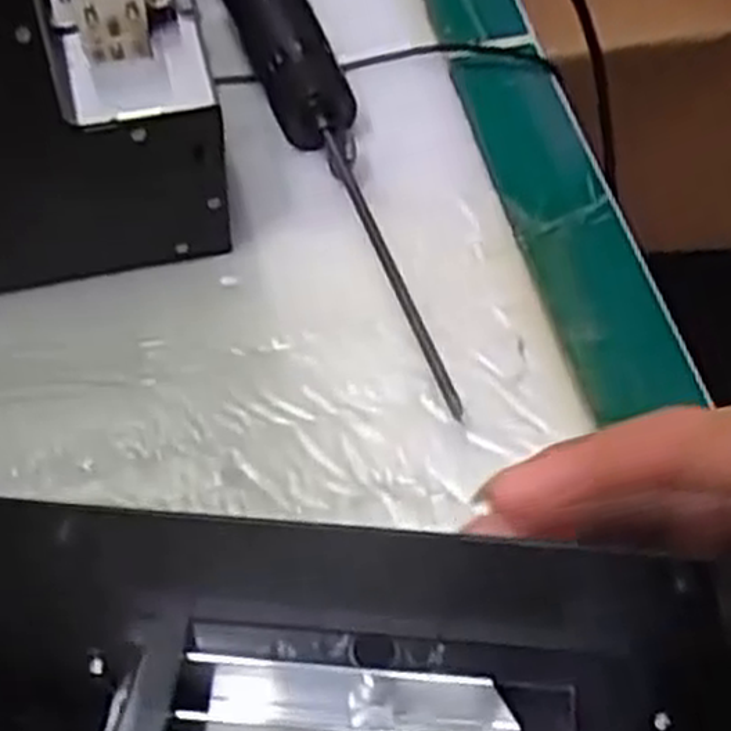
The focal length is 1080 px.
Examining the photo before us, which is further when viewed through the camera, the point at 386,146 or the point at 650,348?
the point at 386,146

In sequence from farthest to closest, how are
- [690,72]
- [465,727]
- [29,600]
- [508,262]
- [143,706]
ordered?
[690,72] > [508,262] > [29,600] > [465,727] > [143,706]

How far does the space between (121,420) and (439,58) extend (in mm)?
233

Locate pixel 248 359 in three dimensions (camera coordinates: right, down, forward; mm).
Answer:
(-46, -2, 420)

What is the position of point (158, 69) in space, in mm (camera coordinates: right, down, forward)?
(-75, -104, 400)

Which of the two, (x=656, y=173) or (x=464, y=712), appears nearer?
(x=464, y=712)

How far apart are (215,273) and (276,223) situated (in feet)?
0.114

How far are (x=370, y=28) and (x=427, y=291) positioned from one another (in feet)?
1.045

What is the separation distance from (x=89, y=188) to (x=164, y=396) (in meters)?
0.082

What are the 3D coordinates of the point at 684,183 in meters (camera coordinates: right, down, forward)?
(0.318, -0.178, 1.165)

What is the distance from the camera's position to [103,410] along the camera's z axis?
1.331 ft

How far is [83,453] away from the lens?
1.291ft

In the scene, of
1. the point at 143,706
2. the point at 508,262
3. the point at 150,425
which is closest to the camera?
the point at 143,706

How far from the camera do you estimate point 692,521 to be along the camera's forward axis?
243 mm

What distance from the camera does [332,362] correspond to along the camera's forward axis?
0.421 m

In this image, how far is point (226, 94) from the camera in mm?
507

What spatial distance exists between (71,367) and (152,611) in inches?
7.09

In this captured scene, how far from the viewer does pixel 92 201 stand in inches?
16.36

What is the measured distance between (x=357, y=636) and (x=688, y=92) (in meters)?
0.931

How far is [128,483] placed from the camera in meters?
0.385

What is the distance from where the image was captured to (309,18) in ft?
1.582

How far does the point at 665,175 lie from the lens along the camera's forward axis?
1.149 m

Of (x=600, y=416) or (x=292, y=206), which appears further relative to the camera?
(x=292, y=206)
